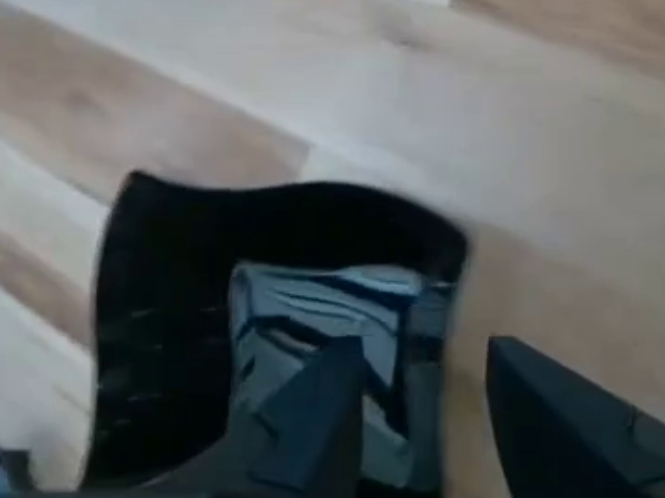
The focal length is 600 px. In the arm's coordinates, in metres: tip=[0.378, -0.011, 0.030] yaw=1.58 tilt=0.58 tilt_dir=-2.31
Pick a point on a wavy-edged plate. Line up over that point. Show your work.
Wavy-edged plate: pixel (255, 339)
Going straight down, the gripper lands at: (489, 336)
Offset right in the image ~ -0.056 m
Offset up in the image ~ -0.002 m
Image right, in the arm's axes = (cos(yaw), sin(yaw)) = (cos(1.58), sin(1.58)) = (-0.009, 1.000)
Image up, in the arm's axes = (-sin(yaw), cos(yaw)) = (-1.000, -0.009)
Move = offset right * image right + offset up * image up = -0.056 * (-0.009, 1.000) + (-0.002) * (-1.000, -0.009) = (0.003, -0.056) m
Goal = tip + move = (0.378, -0.011) + (0.003, -0.056) = (0.381, -0.067) m
Length of the move = sqrt(0.003**2 + (-0.056)**2) = 0.056 m
Already lined up (within 0.02 m)? 0.056 >= 0.02, so no
